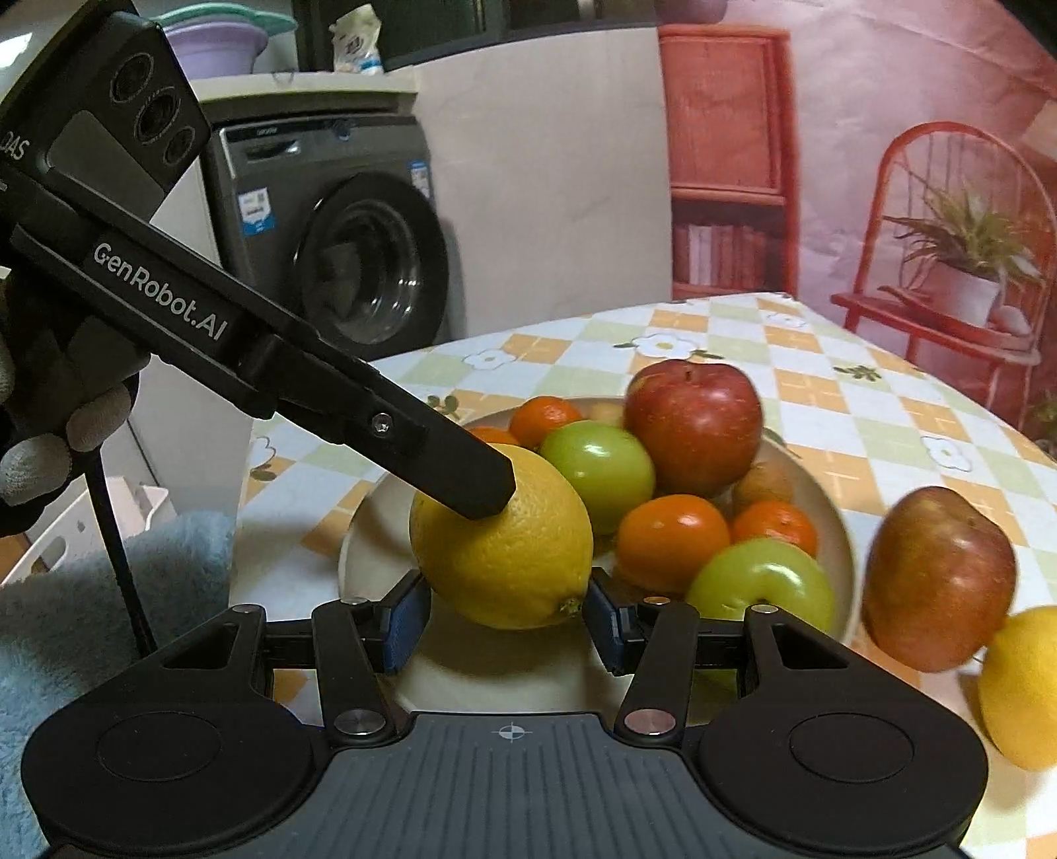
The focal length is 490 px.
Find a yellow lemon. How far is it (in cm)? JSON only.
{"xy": [515, 567], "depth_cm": 12.1}
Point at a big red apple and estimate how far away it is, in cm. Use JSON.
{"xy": [695, 419], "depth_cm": 17.9}
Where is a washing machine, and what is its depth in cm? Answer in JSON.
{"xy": [321, 207], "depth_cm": 80.1}
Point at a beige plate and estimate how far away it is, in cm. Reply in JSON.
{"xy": [464, 666], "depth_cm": 15.6}
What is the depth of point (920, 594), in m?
0.108
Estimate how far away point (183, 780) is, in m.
0.039
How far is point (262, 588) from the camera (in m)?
0.197
